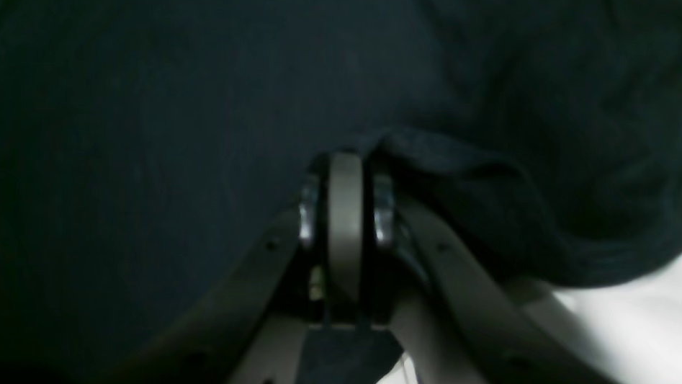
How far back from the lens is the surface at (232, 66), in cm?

Roughly 23.9 cm.

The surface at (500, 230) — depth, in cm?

Roughly 14.9 cm.

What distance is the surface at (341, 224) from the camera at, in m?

Roughly 0.092 m.

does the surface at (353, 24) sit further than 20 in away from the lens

No.

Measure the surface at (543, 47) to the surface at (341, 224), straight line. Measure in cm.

Roughly 12.2 cm.

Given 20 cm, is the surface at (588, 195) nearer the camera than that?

Yes.

